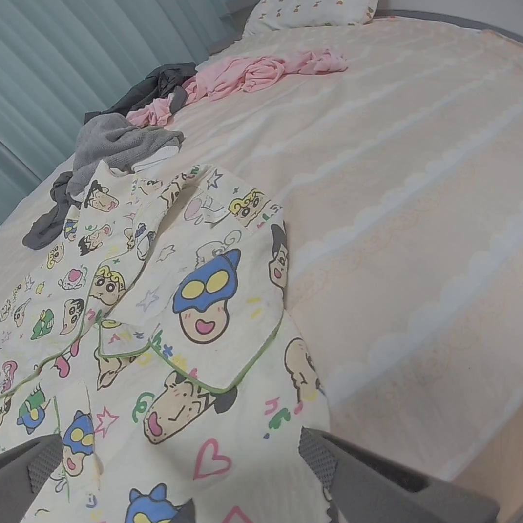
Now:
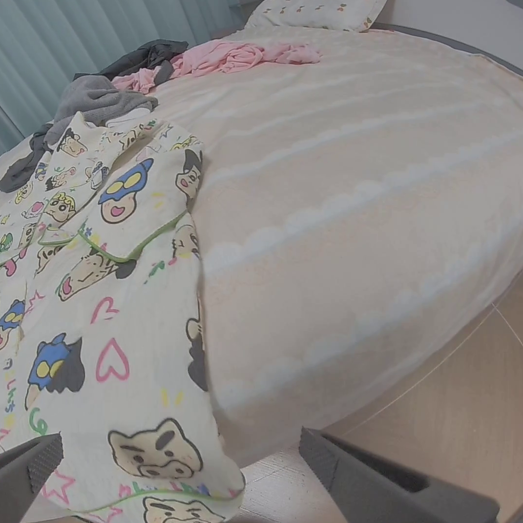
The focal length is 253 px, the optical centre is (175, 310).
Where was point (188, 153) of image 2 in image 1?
[274, 229]
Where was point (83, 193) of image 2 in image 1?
[129, 265]
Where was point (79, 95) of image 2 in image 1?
[97, 139]
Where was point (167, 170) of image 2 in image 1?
[258, 262]
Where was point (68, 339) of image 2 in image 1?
[173, 497]
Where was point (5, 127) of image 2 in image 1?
[18, 170]
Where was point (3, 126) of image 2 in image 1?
[16, 170]
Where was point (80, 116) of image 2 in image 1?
[104, 164]
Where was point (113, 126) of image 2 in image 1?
[141, 170]
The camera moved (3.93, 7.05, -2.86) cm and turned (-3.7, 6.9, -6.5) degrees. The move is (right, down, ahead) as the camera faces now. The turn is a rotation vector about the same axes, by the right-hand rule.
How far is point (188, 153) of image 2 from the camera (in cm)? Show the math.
In image 1: (274, 229)
Lens distortion: too large to triangulate
Depth by eye: about 18.3 cm
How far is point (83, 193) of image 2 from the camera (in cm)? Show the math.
In image 1: (129, 265)
Lens distortion: too large to triangulate
Depth by eye: about 27.5 cm
